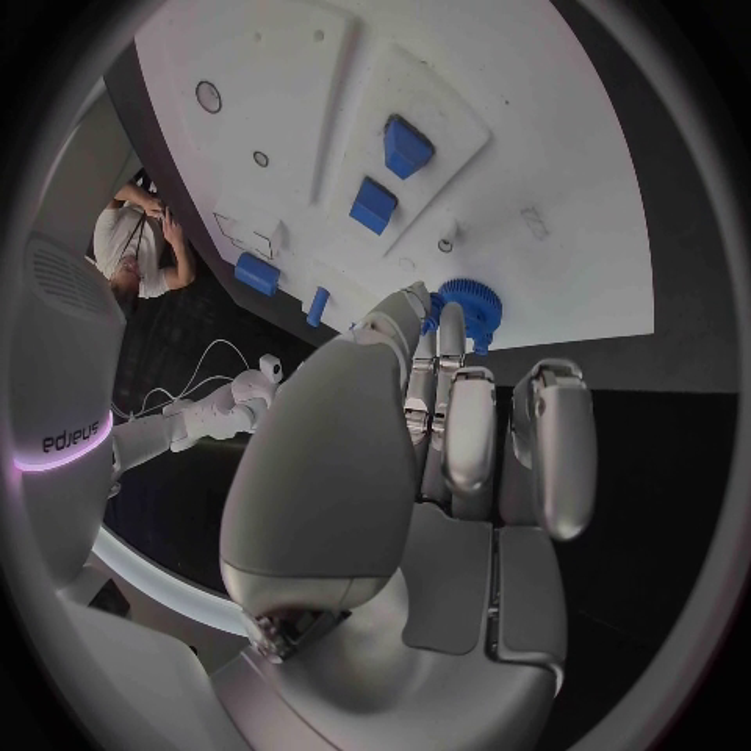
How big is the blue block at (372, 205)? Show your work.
Real span ≈ 2.1 cm
Edge pixels: (362, 223), (383, 188)
Span in the image = √((383 − 362)² + (223 − 188)²) = 41 px
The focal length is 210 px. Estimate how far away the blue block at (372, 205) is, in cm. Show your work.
Distance = focal length × real span ÷ span in the image = 210 × 2.1 ÷ 41 = 10.8 cm
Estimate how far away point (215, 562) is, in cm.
87.0
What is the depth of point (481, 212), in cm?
9.8
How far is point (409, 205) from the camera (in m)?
0.11
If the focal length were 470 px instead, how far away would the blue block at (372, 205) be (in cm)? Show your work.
Distance = focal length × real span ÷ span in the image = 470 × 2.1 ÷ 41 = 24.1 cm
